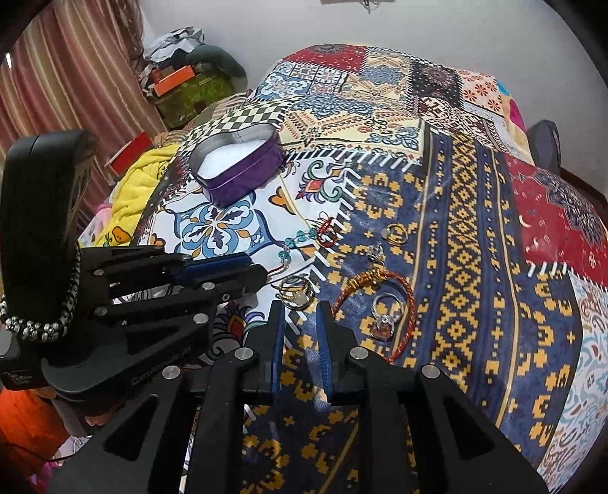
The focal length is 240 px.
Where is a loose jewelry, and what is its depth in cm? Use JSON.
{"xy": [296, 292], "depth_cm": 15.3}
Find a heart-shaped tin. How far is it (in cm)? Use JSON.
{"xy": [239, 171], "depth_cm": 19.4}
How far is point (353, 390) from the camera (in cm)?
6.4
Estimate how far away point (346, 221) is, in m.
0.186
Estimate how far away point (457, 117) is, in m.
0.364
